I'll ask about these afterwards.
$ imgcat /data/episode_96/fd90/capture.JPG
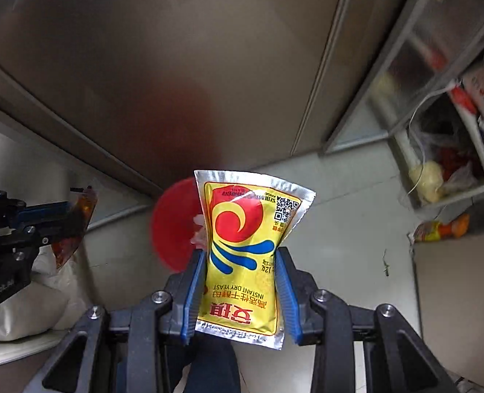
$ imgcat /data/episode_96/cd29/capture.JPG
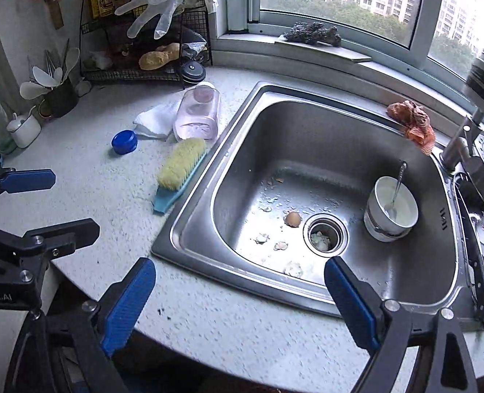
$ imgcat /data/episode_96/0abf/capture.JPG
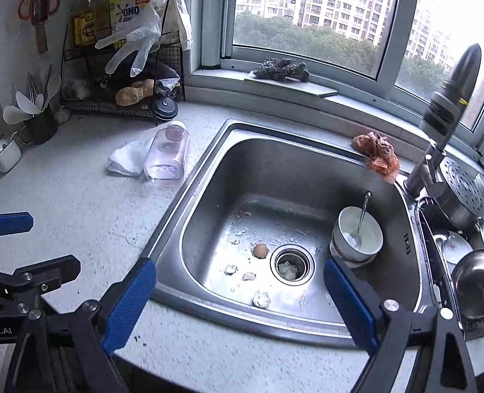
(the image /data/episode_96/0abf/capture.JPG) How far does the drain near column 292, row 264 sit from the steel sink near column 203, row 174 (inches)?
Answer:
Roughly 11.4 in.
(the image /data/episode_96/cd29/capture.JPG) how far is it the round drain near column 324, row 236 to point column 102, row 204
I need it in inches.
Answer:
Roughly 17.0 in.
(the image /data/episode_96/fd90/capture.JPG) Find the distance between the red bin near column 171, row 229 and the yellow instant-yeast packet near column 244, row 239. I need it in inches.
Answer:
Roughly 16.7 in.
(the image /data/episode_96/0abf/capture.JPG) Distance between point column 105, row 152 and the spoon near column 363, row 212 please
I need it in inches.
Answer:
Roughly 22.8 in.
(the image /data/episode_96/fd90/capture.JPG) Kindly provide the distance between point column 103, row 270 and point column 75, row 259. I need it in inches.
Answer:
Roughly 4.6 in.
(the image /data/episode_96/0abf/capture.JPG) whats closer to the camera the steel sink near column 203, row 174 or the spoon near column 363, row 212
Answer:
The steel sink.
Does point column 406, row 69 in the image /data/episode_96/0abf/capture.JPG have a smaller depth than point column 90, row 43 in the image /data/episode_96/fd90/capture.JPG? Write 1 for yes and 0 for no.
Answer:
0
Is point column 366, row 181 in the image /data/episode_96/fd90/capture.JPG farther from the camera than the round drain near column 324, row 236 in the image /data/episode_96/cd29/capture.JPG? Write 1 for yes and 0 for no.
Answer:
1
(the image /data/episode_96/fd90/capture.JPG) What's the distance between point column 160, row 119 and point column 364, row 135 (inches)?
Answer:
Roughly 22.4 in.
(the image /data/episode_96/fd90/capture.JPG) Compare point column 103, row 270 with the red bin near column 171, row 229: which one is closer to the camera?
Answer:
The red bin near column 171, row 229.
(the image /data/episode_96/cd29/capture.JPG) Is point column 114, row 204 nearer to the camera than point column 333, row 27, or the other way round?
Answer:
Point column 114, row 204.
